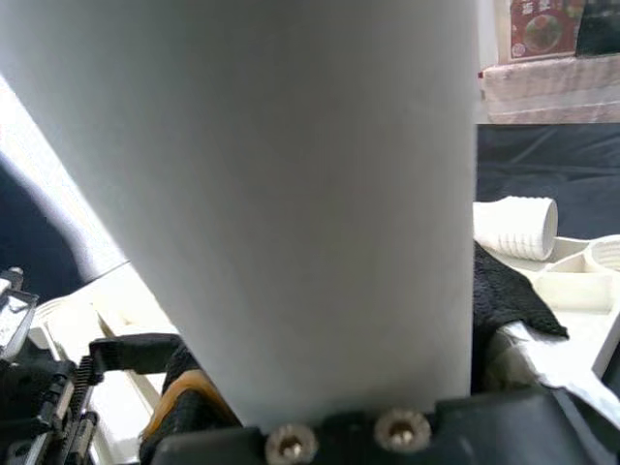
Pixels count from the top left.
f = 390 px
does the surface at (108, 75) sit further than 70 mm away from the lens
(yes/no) No
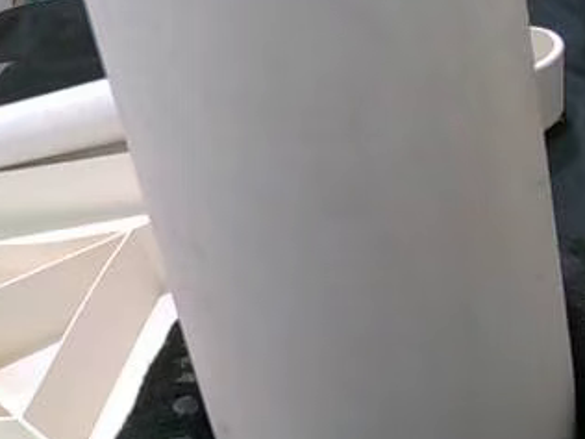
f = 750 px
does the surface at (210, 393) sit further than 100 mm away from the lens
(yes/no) No
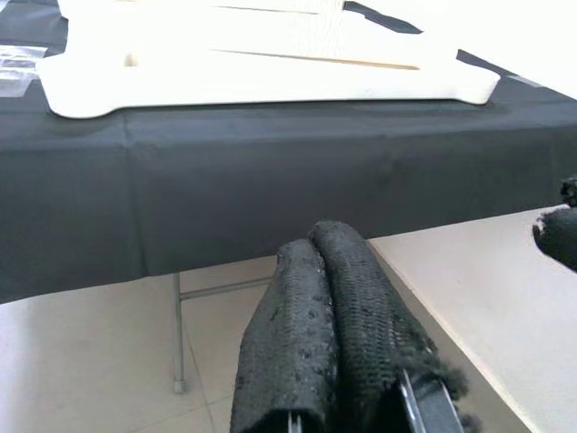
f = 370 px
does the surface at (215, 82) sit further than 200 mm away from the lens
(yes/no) Yes
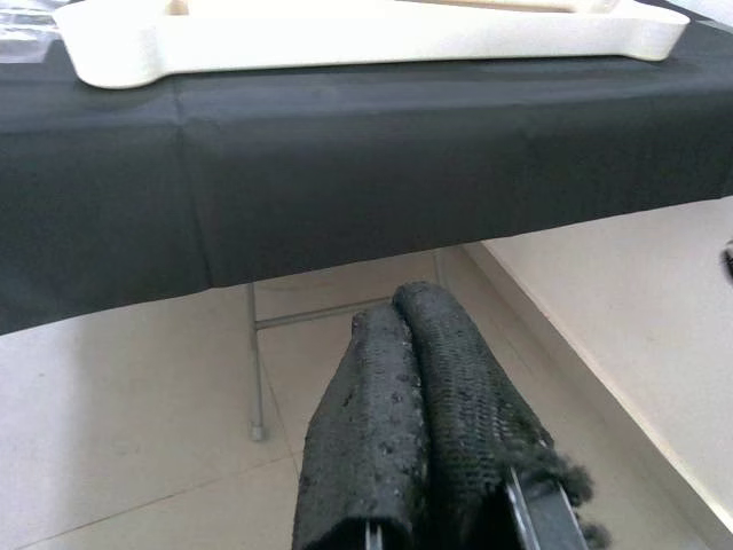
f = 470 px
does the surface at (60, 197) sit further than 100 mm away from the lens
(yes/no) Yes
